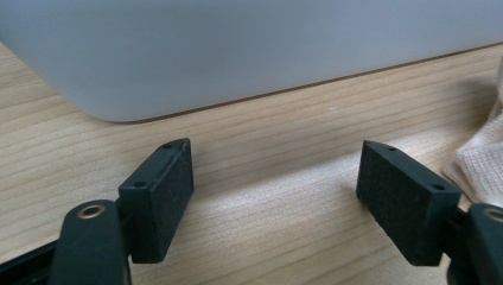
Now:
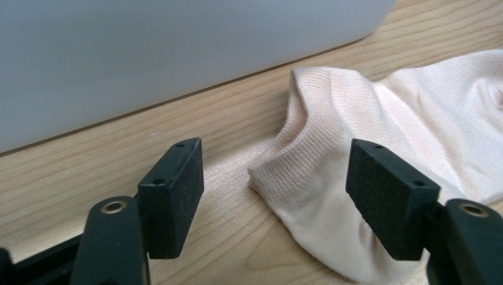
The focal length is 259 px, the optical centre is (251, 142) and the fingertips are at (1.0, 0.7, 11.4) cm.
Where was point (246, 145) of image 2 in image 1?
[429, 131]
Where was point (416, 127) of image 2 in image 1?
out of view
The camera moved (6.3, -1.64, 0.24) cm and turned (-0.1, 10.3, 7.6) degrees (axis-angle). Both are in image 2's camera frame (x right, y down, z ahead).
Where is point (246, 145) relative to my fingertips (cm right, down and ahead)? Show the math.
Same point in image 1: (429, 131)
Lens distortion: small
Corrected for the turn = (429, 131) rotated by (0.1, -10.3, -7.6) degrees = (365, 113)
Parallax in x = 365 - 246 = 119 px
Pixels from centre = 365 - 251 = 114 px
Depth = (focal length * move right - pixels from centre * move ahead) / parallax = (259 * 6.3 - 114 * 0.24) / 119 = (1631.7 - 27.36) / 119 = 1604.34 / 119 = 13.5 cm
Right of the camera = (x - centre x) * depth / focal length = (246 - 251) * 13.5 / 259 = -0.3 cm
Down from the camera = (y - centre y) * depth / focal length = (145 - 142) * 13.5 / 259 = 0.2 cm
Offset = (right, down, depth) - fingertips = (-0.3, 0.2, 13.5) - (1.0, 0.7, 11.4) = (-1.3, -0.5, 2.1) cm
Between the fingers? no
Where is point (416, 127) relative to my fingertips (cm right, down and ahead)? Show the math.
Same point in image 1: out of view, so can't triangulate
Estimated depth ~ 13.8 cm
Right of the camera = (x - centre x) * depth / focal length = (416 - 251) * 13.8 / 259 = 8.8 cm
Down from the camera = (y - centre y) * depth / focal length = (127 - 142) * 13.8 / 259 = -0.8 cm
Offset = (right, down, depth) - fingertips = (8.8, -0.8, 13.8) - (1.0, 0.7, 11.4) = (7.8, -1.5, 2.4) cm
Between the fingers? no
